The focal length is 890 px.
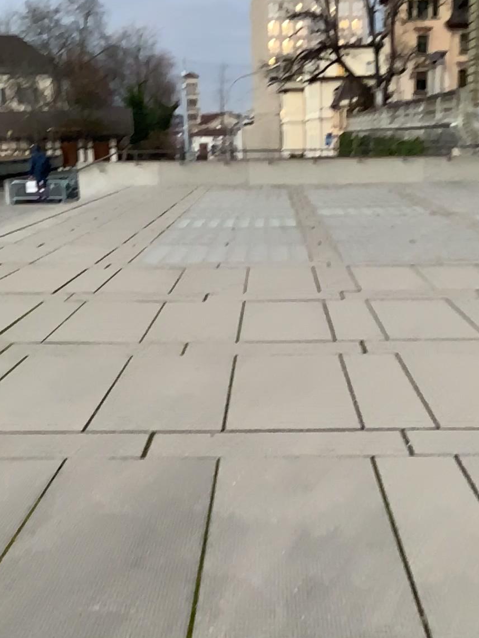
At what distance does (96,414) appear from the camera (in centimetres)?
487

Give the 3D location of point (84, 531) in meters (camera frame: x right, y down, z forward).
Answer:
(-0.61, 0.84, 3.47)

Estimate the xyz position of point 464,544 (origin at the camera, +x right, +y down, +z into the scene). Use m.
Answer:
(0.85, 0.85, 3.30)

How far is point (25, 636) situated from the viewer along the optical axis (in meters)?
2.73

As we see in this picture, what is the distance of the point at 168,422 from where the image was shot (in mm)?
4739

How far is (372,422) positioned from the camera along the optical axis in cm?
473

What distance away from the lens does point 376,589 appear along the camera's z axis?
9.76 feet

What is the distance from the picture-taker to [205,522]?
11.6 ft

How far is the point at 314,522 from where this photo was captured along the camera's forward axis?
352cm

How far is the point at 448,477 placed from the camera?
399 centimetres

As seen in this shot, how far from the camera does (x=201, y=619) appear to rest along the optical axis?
111 inches
